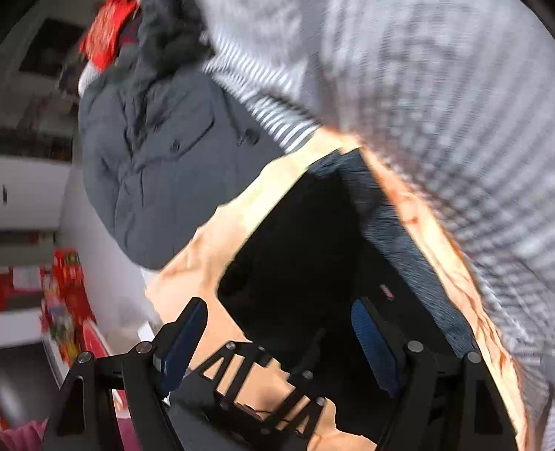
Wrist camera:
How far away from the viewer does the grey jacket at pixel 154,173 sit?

It's roughly 415 millimeters from the lens.

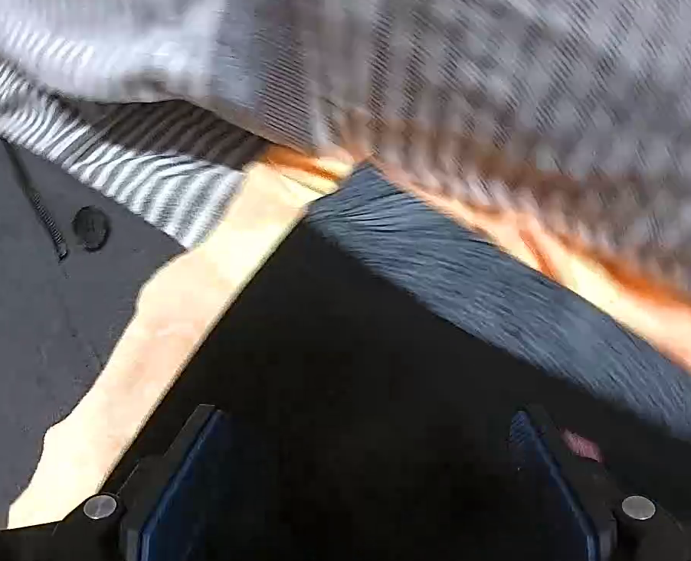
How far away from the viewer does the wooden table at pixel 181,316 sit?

It's roughly 213 millimeters from the lens.

